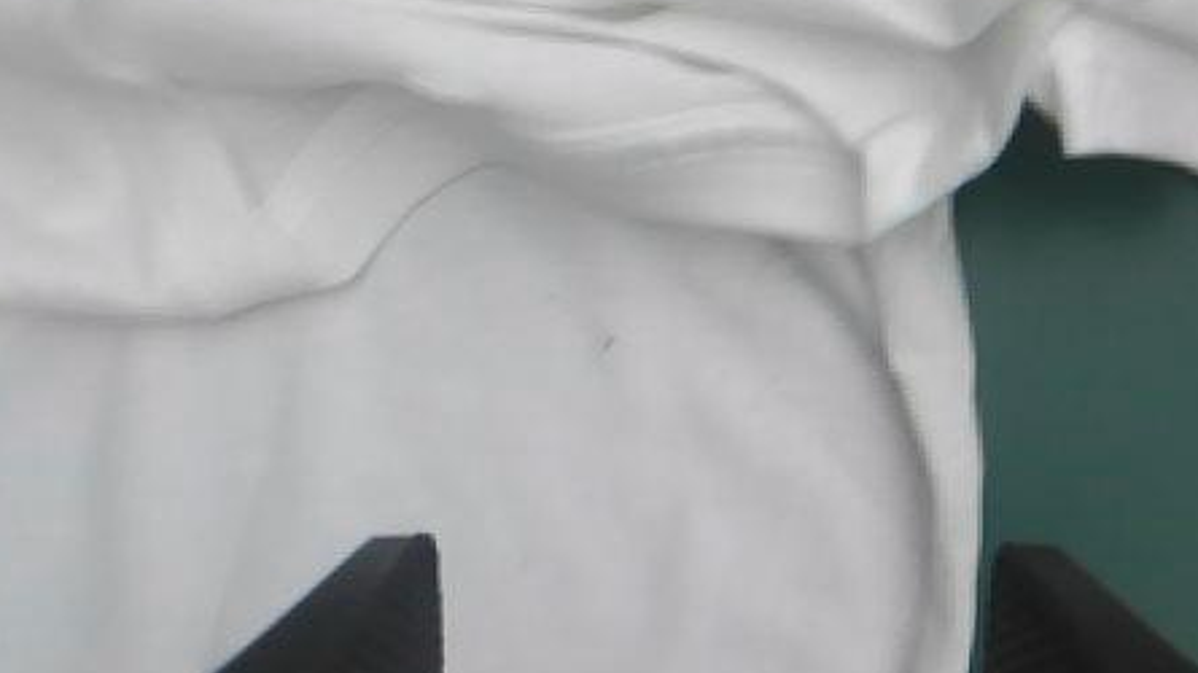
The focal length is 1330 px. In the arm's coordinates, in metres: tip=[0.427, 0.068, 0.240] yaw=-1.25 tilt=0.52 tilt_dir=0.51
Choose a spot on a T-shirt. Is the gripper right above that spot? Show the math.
T-shirt: pixel (327, 187)
Where the gripper would land: (779, 554)
Offset right in the picture ≈ -0.101 m
Offset up in the picture ≈ 0.078 m
Picture right, in the arm's axes = (cos(yaw), sin(yaw)) = (cos(-1.25), sin(-1.25)) = (0.315, -0.949)
Picture up, in the arm's axes = (-sin(yaw), cos(yaw)) = (0.949, 0.315)
Move = offset right × picture right + offset up × picture up = -0.101 × (0.315, -0.949) + 0.078 × (0.949, 0.315) = (0.042, 0.120) m
Goal = tip + move = (0.427, 0.068) + (0.042, 0.120) = (0.469, 0.188) m
Distance to move = √(0.042² + 0.120²) = 0.127 m
Lined up (within 0.02 m)? 0.127 ≥ 0.02, so no
